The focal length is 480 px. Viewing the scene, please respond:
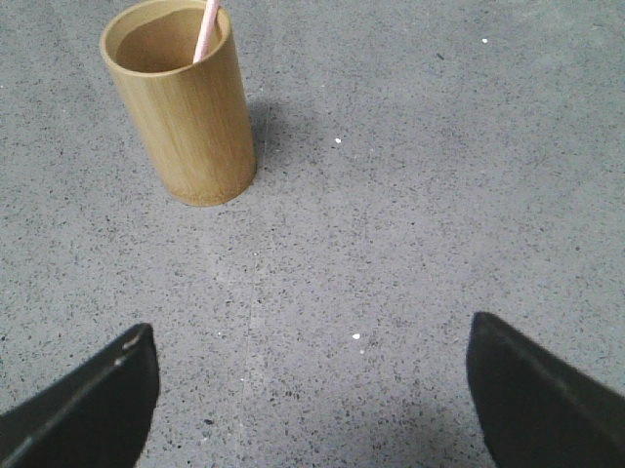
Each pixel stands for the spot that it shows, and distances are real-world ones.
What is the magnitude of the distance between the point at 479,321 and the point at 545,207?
0.303 meters

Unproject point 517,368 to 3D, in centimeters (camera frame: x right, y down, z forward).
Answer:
(4.0, 2.8, 9.2)

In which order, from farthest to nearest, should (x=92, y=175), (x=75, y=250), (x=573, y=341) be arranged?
1. (x=92, y=175)
2. (x=75, y=250)
3. (x=573, y=341)

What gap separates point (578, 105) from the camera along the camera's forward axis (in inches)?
17.26

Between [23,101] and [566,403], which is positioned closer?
[566,403]

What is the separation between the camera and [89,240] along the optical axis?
1.211ft

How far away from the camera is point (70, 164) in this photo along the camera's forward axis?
0.415 m

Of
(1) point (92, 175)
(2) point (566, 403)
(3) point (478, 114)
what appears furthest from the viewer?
(3) point (478, 114)

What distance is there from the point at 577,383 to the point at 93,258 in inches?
13.60

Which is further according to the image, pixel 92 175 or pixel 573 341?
pixel 92 175

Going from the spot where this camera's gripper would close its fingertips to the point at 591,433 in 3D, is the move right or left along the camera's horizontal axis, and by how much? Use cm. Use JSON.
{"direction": "right", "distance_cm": 3.8}

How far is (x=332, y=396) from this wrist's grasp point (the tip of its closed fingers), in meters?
0.196

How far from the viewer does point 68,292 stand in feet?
1.130

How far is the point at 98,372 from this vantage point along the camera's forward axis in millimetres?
89

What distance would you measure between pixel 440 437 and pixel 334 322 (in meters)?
0.093

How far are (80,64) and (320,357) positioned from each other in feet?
1.279

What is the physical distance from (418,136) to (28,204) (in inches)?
12.95

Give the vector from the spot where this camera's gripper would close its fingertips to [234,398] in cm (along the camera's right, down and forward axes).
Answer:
(-4.9, 7.7, 18.2)

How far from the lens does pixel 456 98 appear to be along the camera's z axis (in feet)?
1.474

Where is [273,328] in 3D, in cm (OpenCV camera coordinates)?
(-2.4, 7.1, 32.4)

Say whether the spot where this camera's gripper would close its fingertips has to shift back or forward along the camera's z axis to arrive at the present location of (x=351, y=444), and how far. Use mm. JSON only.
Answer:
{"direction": "forward", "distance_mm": 165}

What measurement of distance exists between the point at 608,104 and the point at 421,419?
1.109 feet

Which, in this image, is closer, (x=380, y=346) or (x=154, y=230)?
(x=380, y=346)

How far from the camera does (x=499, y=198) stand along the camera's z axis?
38.1 centimetres

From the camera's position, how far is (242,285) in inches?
13.51

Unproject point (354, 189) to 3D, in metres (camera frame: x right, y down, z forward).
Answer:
(0.037, -0.027, 0.391)

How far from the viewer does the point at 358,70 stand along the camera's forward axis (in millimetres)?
478
